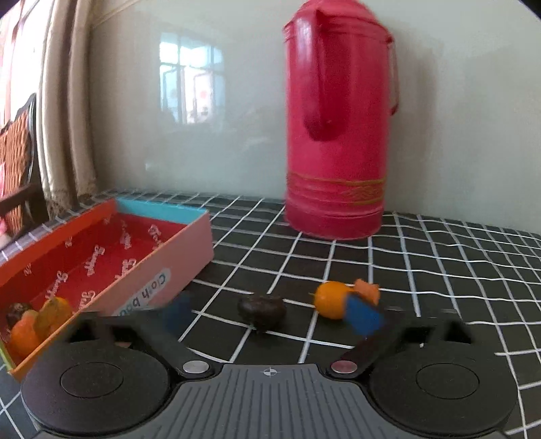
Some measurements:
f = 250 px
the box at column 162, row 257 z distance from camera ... 19 centimeters
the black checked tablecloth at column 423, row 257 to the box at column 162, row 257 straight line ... 28 centimeters
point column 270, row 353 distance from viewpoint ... 17 centimeters
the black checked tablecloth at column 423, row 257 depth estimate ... 27 centimeters
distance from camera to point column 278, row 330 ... 19 centimeters
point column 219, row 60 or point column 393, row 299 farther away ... Point column 219, row 60
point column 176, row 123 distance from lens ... 49 centimeters
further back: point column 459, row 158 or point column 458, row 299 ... Point column 459, row 158
